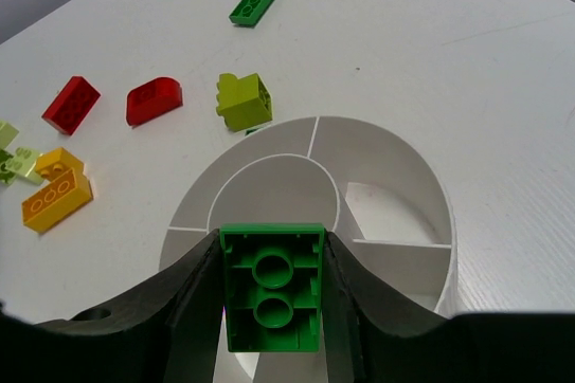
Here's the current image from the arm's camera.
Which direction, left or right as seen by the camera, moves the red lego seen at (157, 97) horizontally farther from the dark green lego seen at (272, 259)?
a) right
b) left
b
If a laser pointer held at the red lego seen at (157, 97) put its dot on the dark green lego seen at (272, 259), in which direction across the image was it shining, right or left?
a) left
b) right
b
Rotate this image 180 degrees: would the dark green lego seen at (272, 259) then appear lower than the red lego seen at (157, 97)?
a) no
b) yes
a
